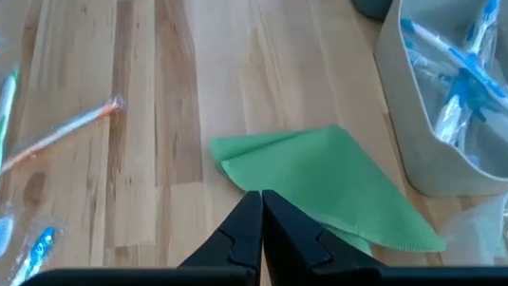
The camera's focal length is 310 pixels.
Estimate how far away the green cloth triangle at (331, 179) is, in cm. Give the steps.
True span ≈ 16.5 cm
Edges: (246, 136), (434, 231)
Span in the image = √((434 - 246)² + (231 - 136)²) = 211 px
Depth = focal length · true span / span in the image = 310 · 16.5 / 211 = 24.2 cm
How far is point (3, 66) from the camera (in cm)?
32.1
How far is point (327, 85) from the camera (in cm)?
31.2
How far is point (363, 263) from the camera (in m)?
0.06
